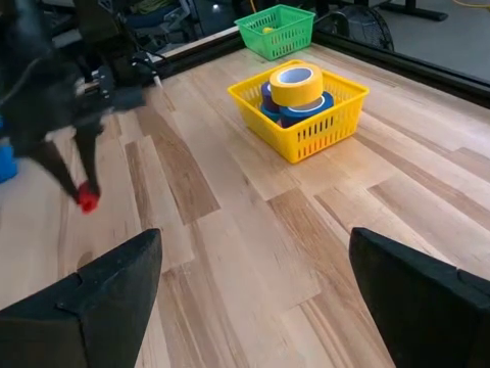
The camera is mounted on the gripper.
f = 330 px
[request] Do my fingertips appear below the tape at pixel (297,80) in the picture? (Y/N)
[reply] Y.
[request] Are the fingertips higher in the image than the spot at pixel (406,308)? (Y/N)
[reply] Y.
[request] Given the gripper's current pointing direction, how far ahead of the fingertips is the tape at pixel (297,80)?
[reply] Approximately 31.1 cm.
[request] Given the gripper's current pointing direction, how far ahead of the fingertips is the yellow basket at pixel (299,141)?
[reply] Approximately 25.4 cm.
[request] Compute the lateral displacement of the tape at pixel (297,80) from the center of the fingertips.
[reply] Roughly 7.0 cm right for the tape at pixel (297,80).
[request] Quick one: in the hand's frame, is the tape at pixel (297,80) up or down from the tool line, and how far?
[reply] For the arm to point straight at the tape at pixel (297,80), its up/down shift in the end effector's frame is 3.4 cm up.
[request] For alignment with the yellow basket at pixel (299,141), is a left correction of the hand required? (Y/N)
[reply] N
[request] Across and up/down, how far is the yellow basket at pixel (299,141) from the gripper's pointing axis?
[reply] To line the gripper up with the yellow basket at pixel (299,141) in its own frame, it should move 6.5 cm right and 2.7 cm down.
